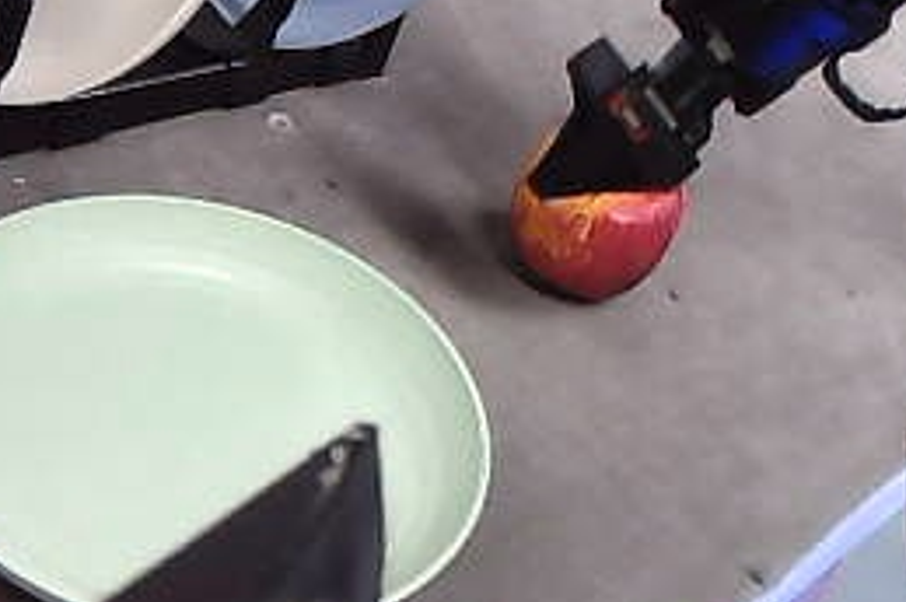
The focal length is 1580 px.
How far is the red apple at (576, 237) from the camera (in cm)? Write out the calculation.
Real size: about 6.7 cm
Endpoints: (513, 232), (666, 246)
Apparent size = sqrt((666 - 513)^2 + (246 - 232)^2) = 154 px
Depth = focal length * real size / apparent size = 1580 * 6.7 / 154 = 68.7 cm
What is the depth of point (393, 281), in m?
0.665
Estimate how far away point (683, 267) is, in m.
0.762
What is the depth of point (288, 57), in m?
0.726
